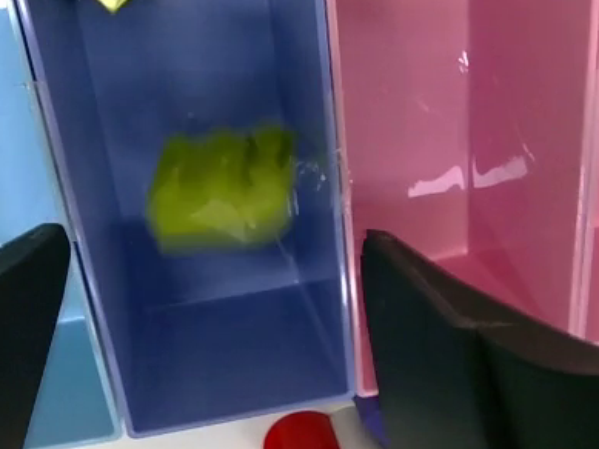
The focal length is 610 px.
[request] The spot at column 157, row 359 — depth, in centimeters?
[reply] 22.2 centimeters.
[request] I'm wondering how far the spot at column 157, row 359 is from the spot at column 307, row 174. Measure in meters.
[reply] 0.087 meters.
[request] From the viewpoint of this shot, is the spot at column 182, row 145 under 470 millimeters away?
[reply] Yes.
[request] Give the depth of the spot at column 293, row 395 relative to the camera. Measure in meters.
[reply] 0.202 meters.
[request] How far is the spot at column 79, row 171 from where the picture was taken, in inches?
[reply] 6.5 inches.
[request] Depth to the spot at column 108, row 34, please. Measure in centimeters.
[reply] 20.3 centimeters.
